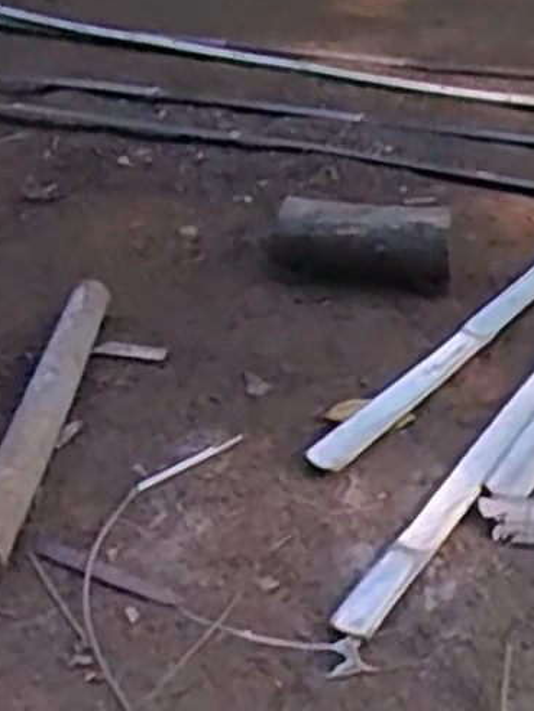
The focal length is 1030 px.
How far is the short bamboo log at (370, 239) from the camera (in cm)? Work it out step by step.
Edges: (268, 239), (448, 253)
Actual size ≈ 29.9 cm
Size in the image = sqrt((448 - 268)^2 + (253 - 239)^2) = 181 px
Distance = focal length * actual size / size in the image = 1030 * 29.9 / 181 = 170.1 cm
